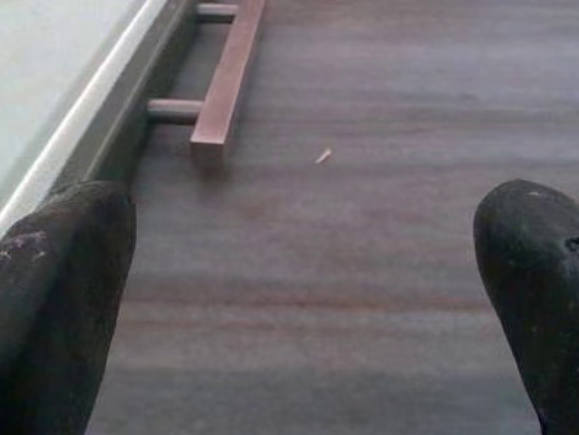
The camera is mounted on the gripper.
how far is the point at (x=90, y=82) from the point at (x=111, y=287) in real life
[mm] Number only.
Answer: 134
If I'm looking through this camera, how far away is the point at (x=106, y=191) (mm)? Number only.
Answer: 94
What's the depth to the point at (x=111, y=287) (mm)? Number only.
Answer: 90
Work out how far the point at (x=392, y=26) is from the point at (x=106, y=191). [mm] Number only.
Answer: 238
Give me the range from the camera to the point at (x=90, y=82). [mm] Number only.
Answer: 203
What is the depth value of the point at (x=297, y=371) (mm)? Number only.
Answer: 146
